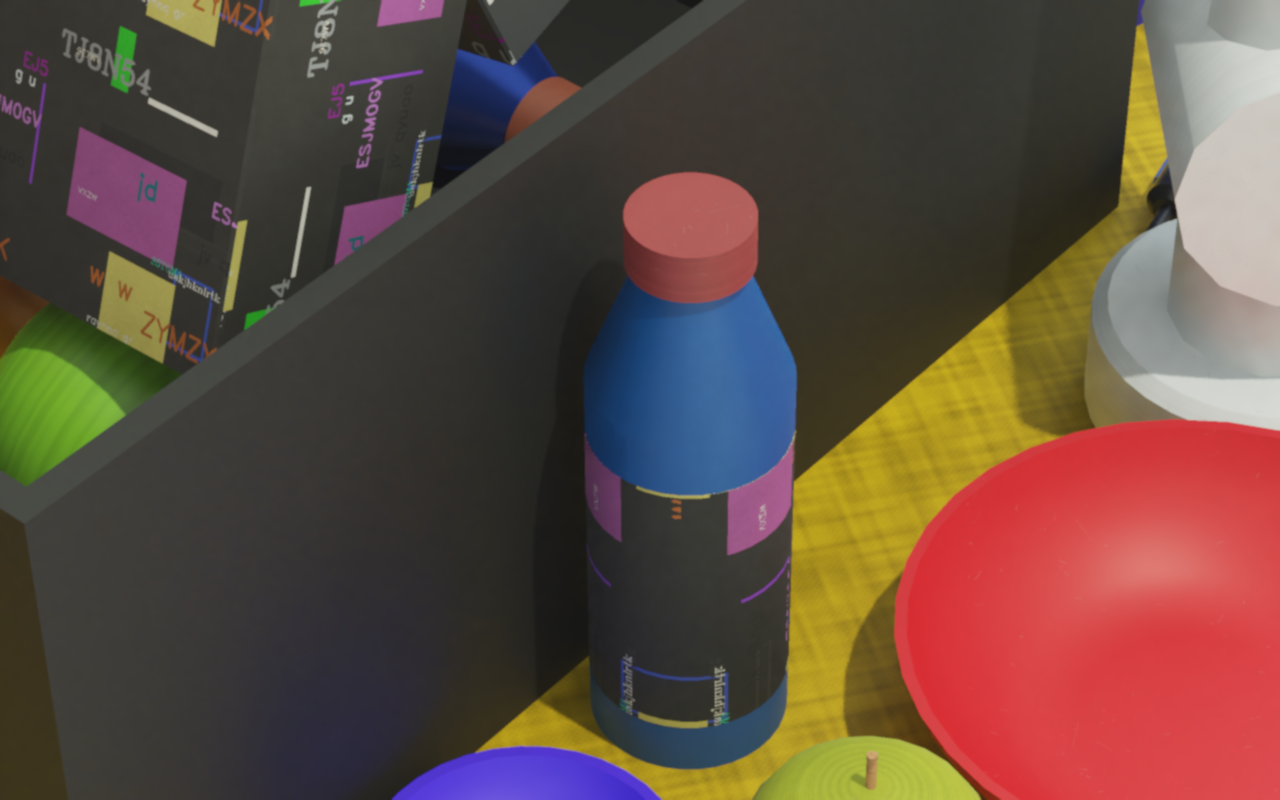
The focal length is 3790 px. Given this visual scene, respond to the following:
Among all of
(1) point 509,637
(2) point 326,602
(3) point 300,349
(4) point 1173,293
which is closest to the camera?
(3) point 300,349

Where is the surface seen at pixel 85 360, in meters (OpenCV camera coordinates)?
(-0.127, -0.009, 0.870)

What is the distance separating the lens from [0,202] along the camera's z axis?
2.846ft

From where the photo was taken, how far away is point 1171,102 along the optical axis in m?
0.940

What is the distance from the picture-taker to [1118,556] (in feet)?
3.162

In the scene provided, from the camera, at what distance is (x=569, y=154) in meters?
0.844

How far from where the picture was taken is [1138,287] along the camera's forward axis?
1.006m

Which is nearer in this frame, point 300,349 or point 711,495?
point 300,349

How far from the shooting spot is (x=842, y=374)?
99.6 centimetres

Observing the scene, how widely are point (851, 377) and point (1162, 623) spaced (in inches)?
4.26

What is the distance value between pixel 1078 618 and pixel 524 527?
151 mm

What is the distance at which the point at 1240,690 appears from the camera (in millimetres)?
939

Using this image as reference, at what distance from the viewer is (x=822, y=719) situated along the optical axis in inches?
36.93

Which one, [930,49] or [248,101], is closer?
[248,101]

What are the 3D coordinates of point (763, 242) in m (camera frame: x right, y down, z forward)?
(0.030, -0.039, 0.932)

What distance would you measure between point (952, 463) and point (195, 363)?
250mm

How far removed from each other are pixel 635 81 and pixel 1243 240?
0.569ft

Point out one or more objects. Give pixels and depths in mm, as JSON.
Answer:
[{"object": "bottle", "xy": [689, 485], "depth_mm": 862}]
